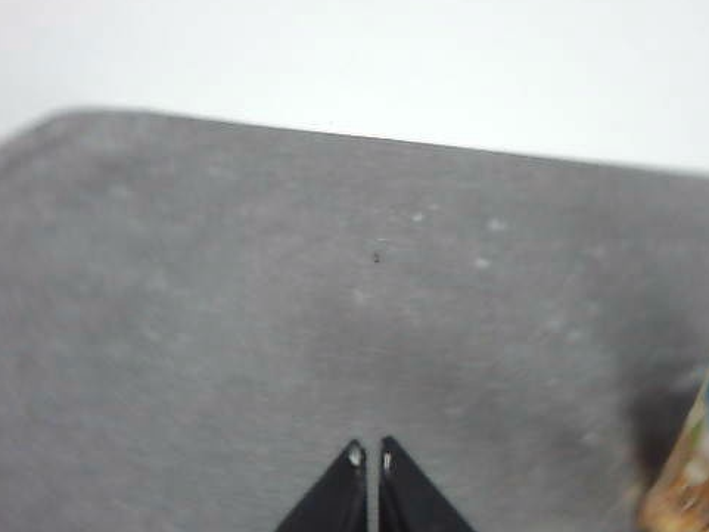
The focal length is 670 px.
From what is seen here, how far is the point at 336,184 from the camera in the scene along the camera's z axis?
0.586 meters

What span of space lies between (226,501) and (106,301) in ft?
0.556

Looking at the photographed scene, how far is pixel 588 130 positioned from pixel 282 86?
31.0cm

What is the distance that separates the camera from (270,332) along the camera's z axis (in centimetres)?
37.9

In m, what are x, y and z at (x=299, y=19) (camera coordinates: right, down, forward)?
(-0.051, -0.232, 0.649)

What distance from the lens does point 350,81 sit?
0.672 m

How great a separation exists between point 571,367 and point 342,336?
13.1 cm

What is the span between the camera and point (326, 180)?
1.951ft

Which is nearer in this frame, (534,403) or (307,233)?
(534,403)

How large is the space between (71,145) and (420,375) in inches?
16.49

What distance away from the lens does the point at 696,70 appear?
638 mm

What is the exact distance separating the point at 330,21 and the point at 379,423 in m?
0.451

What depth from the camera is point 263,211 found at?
0.521 meters

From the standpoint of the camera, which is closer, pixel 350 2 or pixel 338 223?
pixel 338 223

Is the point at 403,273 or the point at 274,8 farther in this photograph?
the point at 274,8

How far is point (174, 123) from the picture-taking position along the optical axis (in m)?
0.695

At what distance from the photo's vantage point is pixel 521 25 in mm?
634

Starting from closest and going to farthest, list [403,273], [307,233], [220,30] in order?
[403,273] < [307,233] < [220,30]

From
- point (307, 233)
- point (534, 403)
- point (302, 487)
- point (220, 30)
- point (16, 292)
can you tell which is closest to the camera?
point (302, 487)

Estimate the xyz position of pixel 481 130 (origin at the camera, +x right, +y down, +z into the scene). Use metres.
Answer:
(0.128, -0.137, 0.682)

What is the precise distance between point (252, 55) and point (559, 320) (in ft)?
1.360

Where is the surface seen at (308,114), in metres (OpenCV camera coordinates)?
(-0.046, -0.154, 0.690)

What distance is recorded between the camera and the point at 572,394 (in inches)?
13.90
